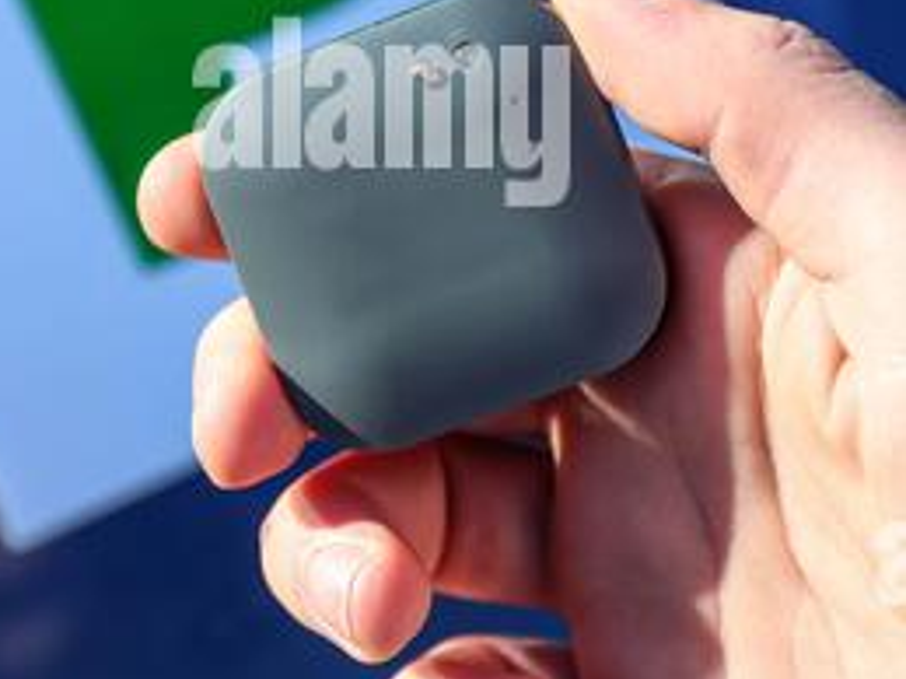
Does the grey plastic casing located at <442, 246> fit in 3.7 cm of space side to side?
no
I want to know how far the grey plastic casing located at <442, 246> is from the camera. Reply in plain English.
The range from the camera to the grey plastic casing located at <442, 246> is 37.7 cm.
